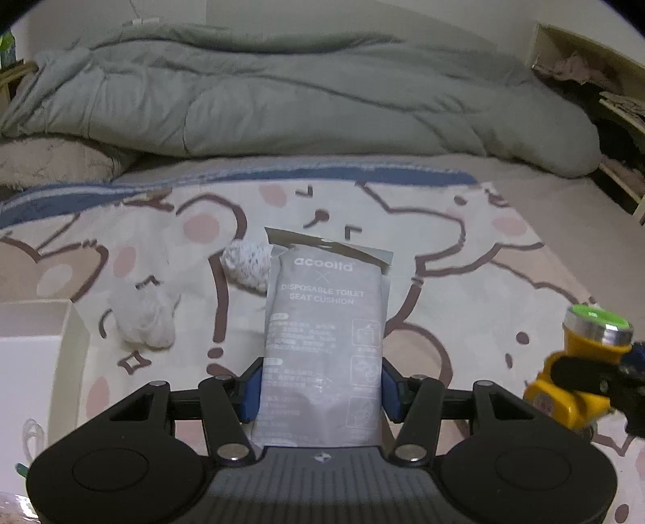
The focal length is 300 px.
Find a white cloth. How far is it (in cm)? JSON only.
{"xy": [245, 259], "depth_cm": 28.0}
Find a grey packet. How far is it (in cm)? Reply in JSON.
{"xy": [325, 299], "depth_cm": 15.6}
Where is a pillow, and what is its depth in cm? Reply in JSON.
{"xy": [90, 166], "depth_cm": 38.4}
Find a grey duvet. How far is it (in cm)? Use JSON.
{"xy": [164, 90], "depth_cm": 40.9}
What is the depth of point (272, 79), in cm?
49.9
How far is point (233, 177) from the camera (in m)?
0.400
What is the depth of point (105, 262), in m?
0.296
